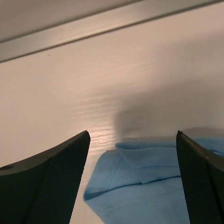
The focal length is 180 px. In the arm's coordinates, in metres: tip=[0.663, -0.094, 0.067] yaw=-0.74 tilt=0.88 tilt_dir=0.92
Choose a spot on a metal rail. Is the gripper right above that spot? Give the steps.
Metal rail: pixel (83, 33)
Where the gripper would land: (137, 129)
Gap right in the image ~ -0.060 m
Gap up in the image ~ 0.103 m
Image right, in the arm's axes = (cos(yaw), sin(yaw)) = (cos(-0.74), sin(-0.74)) = (0.738, -0.674)
Image up, in the arm's axes = (-sin(yaw), cos(yaw)) = (0.674, 0.738)
Move = gap right * image right + gap up * image up = -0.060 * (0.738, -0.674) + 0.103 * (0.674, 0.738) = (0.025, 0.116) m
Target = tip + move = (0.663, -0.094) + (0.025, 0.116) = (0.688, 0.022) m
Length of the move = sqrt(0.025**2 + 0.116**2) = 0.119 m
Lined up (within 0.02 m)? 0.119 >= 0.02, so no
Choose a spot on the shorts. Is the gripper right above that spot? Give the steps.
Shorts: pixel (143, 164)
Where the gripper would land: (137, 129)
Gap right in the image ~ 0.006 m
Gap up in the image ~ -0.036 m
Image right, in the arm's axes = (cos(yaw), sin(yaw)) = (cos(-0.74), sin(-0.74)) = (0.738, -0.674)
Image up, in the arm's axes = (-sin(yaw), cos(yaw)) = (0.674, 0.738)
Move = gap right * image right + gap up * image up = 0.006 * (0.738, -0.674) + (-0.036) * (0.674, 0.738) = (-0.020, -0.031) m
Target = tip + move = (0.663, -0.094) + (-0.020, -0.031) = (0.643, -0.125) m
Length of the move = sqrt((-0.020)**2 + (-0.031)**2) = 0.037 m
Lined up (within 0.02 m)? 0.037 >= 0.02, so no
